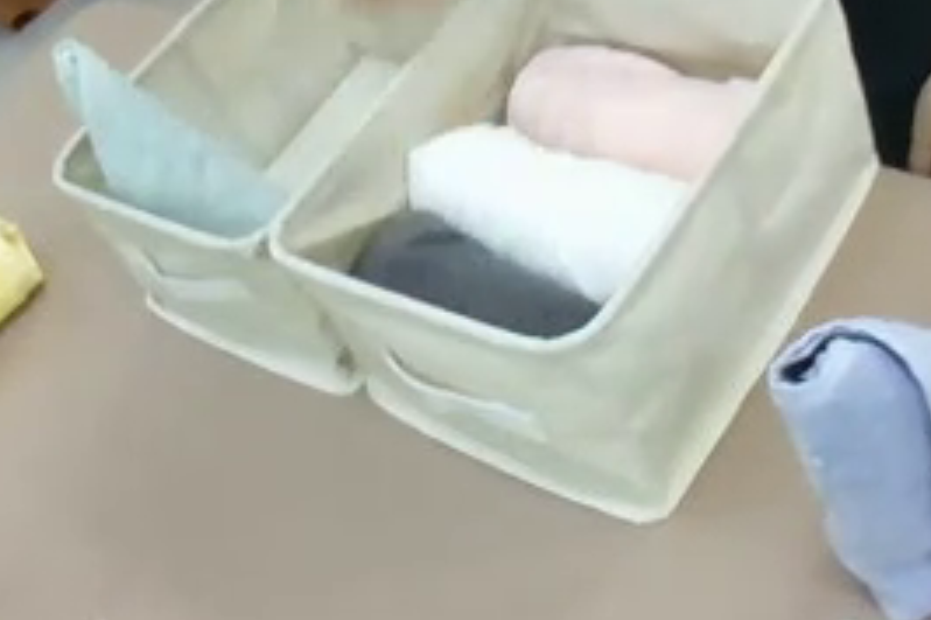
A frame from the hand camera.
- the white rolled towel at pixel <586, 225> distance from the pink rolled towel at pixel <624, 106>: 11.0 cm
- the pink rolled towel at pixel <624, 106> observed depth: 73.5 cm
